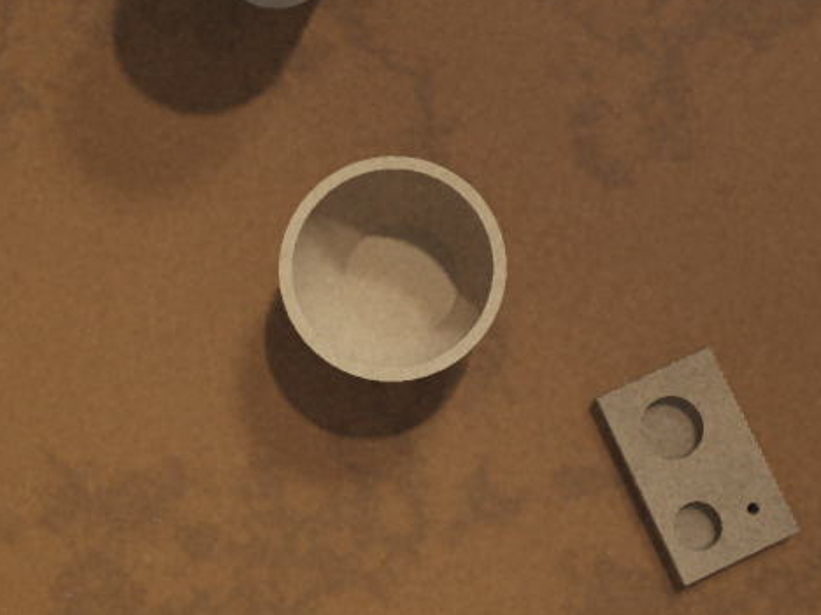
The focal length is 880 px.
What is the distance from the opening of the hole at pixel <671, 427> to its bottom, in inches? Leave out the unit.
0.3
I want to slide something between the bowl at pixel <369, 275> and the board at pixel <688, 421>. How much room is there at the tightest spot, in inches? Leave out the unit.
2.3
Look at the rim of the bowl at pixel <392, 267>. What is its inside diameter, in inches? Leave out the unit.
3.0
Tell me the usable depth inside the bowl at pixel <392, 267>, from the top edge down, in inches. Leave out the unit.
1.6
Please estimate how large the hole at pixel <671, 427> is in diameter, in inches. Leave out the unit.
1.0
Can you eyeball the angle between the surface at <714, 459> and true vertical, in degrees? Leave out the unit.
90
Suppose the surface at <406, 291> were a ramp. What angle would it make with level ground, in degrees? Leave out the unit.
0
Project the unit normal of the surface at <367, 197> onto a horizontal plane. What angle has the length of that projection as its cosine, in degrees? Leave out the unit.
19
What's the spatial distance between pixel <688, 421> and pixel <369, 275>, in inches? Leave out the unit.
5.9
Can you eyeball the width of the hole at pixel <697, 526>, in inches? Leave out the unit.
0.8
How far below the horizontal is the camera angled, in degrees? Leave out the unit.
83
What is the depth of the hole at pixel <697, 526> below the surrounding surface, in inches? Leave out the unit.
0.3
